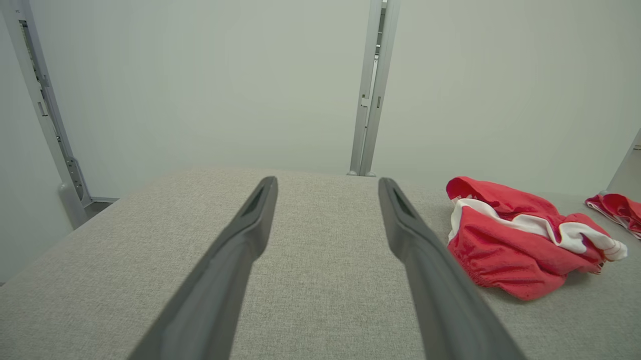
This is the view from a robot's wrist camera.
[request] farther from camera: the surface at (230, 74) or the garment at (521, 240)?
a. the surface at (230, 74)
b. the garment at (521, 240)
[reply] a.
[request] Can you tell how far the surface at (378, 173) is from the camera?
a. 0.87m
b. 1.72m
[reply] a.
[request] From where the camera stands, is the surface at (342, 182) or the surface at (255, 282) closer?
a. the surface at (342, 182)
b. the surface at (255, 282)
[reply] b.
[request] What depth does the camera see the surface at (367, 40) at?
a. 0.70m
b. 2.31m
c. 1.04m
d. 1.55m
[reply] a.
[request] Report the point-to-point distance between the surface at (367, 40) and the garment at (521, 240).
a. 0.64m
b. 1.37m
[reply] a.
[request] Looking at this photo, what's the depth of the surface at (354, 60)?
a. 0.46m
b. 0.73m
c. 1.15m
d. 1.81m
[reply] b.
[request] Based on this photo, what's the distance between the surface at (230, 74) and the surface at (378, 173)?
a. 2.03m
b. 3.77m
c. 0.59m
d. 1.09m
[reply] c.
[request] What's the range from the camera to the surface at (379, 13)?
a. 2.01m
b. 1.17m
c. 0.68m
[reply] c.
